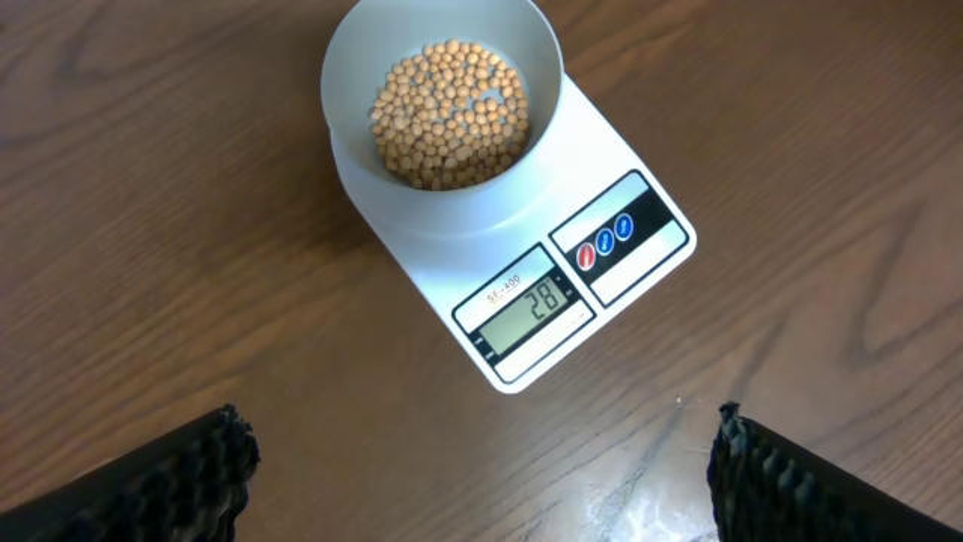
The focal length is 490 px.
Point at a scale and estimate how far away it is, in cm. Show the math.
Position in the image: (632, 262)
Edges: (381, 240), (579, 91)
Size in pixels = √((579 - 381)² + (240 - 91)²) = 248 px
Physical size ≈ 15.0 cm
Distance = focal length × physical size / size in pixels = 490 × 15.0 / 248 = 29.6 cm
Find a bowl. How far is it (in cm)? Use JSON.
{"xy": [452, 121], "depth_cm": 27.1}
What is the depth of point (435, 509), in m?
0.29
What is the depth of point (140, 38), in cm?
34.1
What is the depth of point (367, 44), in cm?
25.8
